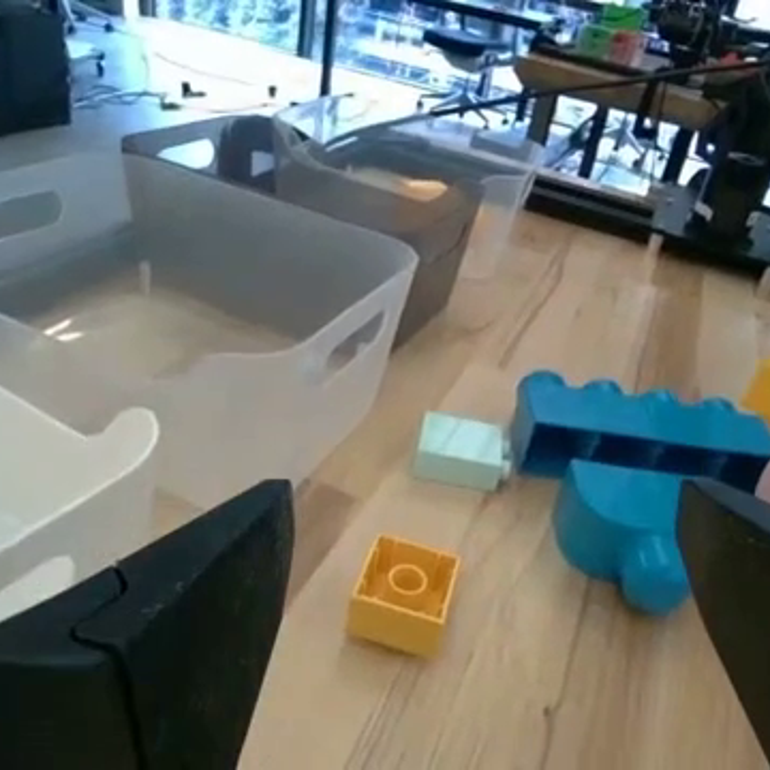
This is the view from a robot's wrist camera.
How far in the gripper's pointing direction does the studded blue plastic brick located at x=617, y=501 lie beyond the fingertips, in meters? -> Roughly 0.15 m
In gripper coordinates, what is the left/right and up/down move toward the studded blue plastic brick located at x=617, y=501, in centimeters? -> Right by 6 cm, then down by 8 cm
